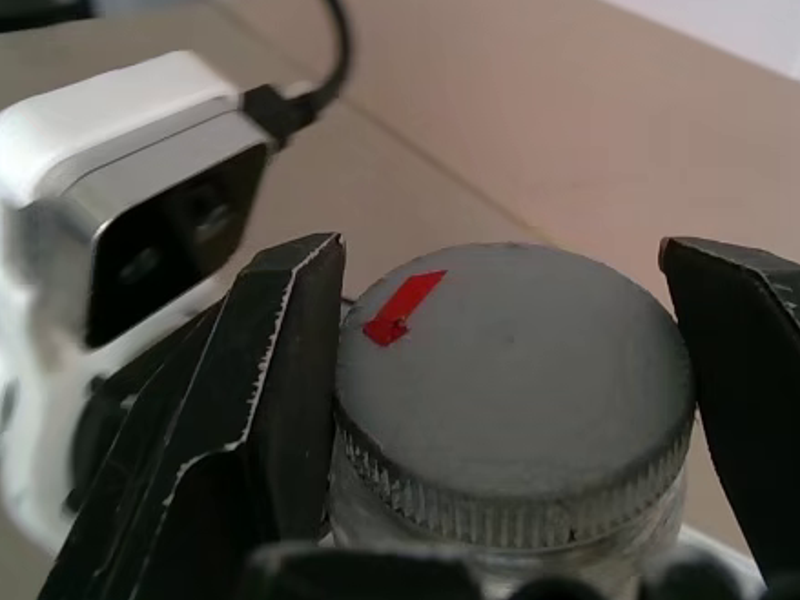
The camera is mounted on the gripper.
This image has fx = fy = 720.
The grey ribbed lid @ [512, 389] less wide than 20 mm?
No.

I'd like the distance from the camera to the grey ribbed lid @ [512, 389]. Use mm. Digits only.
85

